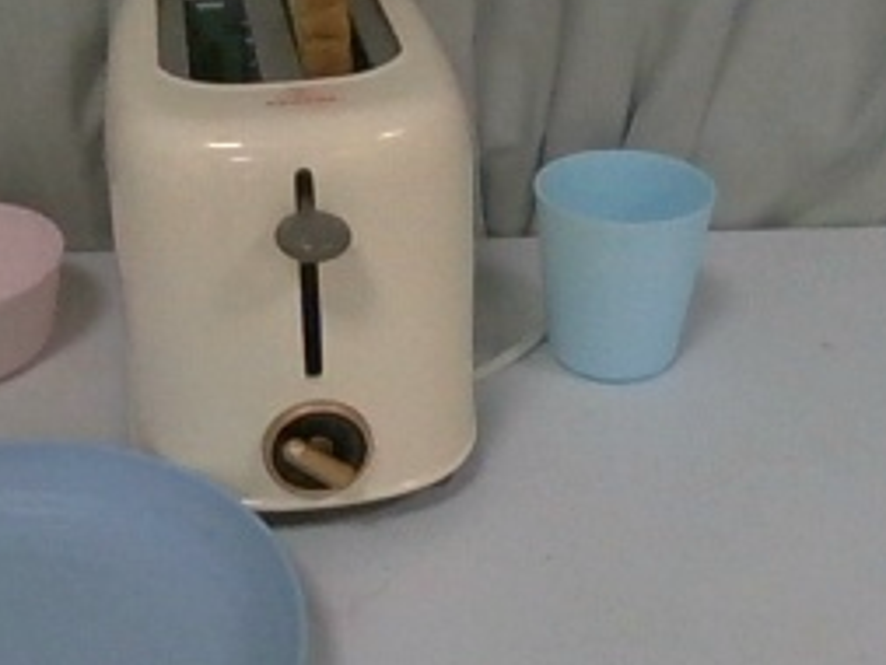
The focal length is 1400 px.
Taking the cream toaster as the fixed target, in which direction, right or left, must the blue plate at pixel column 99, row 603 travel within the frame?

Right.

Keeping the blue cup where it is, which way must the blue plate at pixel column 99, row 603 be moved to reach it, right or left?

Right.

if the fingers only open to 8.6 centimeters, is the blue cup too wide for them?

No.

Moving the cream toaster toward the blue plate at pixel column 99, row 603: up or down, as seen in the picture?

Down.

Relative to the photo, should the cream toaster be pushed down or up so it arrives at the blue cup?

Down.

